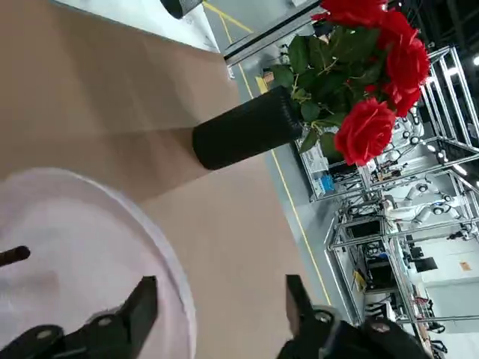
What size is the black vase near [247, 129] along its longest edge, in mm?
about 206 millimeters
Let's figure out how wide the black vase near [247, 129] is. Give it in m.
about 0.092 meters
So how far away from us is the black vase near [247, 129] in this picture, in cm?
about 49.6 centimeters
